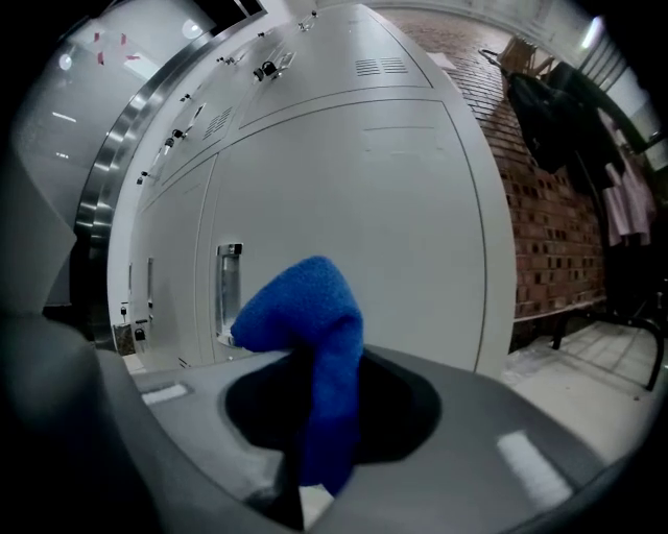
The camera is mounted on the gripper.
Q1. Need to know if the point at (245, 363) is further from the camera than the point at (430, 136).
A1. no

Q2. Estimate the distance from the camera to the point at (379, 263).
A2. 108 millimetres or so.

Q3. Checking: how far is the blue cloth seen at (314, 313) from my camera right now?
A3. It's about 82 millimetres away.

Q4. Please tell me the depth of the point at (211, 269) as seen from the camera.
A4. Maybe 152 millimetres.

